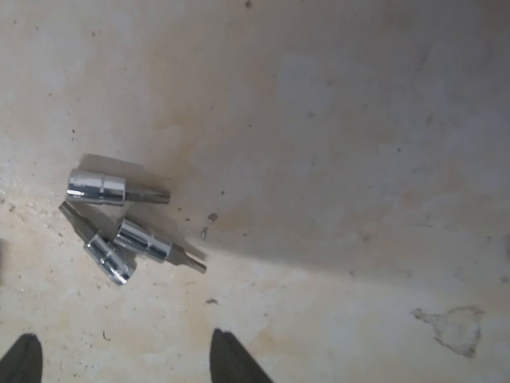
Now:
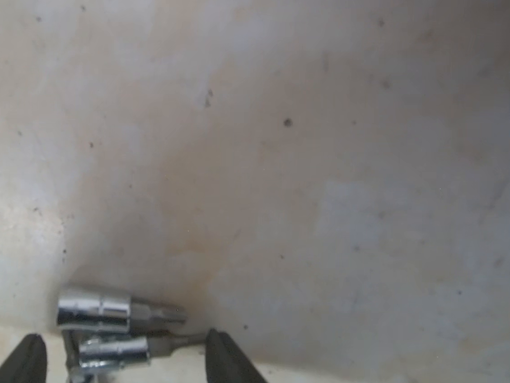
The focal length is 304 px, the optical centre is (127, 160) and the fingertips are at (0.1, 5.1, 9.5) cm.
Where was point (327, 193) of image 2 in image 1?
[283, 65]
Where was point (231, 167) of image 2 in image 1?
[205, 46]
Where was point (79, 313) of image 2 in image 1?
[85, 188]
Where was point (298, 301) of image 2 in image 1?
[265, 166]
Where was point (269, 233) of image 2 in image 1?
[238, 104]
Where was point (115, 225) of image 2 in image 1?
[113, 106]
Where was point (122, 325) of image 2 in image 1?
[119, 199]
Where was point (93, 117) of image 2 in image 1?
[94, 10]
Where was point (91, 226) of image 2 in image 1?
[94, 107]
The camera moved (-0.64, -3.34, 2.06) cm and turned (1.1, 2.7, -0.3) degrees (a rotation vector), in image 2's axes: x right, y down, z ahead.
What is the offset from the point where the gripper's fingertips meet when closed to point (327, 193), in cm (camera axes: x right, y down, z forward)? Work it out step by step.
Same point in image 1: (283, 65)
Lens distortion: small
Corrected for the turn = (283, 65) rotated by (-1.1, -2.7, 0.3) degrees = (265, 74)
Parallax in y = 74 - 193 = -119 px
Pixels from centre = 74 - 160 = -86 px
Depth = (focal length * move down - pixels from centre * move ahead) / parallax = (304 * (-3.34) - (-86) * 2.06) / (-119) = (-1015.36 - (-177.16)) / (-119) = -838.2 / (-119) = 7.0 cm
Right of the camera = (x - centre x) * depth / focal length = (327 - 127) * 7.0 / 304 = 4.6 cm
Down from the camera = (y - centre y) * depth / focal length = (193 - 160) * 7.0 / 304 = 0.8 cm
From the fingertips = (right, down, depth) - fingertips = (4.6, 0.8, 7.0) - (0.1, 5.1, 9.5) = (4.5, -4.3, -2.5) cm
Would the fingertips close on that exact spot? no
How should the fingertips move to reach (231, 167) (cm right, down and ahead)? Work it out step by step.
Same point in image 1: (205, 46)
Lens distortion: small, but non-square pixels can throw off triangulation
Estimated depth ≈ 7.8 cm
Right of the camera = (x - centre x) * depth / focal length = (231 - 127) * 7.8 / 304 = 2.7 cm
Down from the camera = (y - centre y) * depth / focal length = (167 - 160) * 7.8 / 304 = 0.2 cm
From the fingertips = (right, down, depth) - fingertips = (2.7, 0.2, 7.8) - (0.1, 5.1, 9.5) = (2.6, -4.9, -1.7) cm
Would the fingertips close on that exact spot? no
